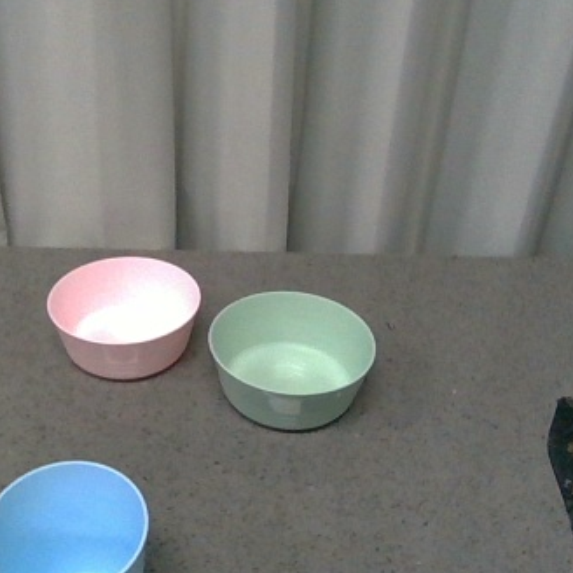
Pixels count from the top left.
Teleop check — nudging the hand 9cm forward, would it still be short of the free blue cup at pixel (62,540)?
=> Yes
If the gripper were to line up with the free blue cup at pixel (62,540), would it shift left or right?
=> left
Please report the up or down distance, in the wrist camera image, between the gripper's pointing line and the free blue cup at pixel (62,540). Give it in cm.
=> down by 24.6
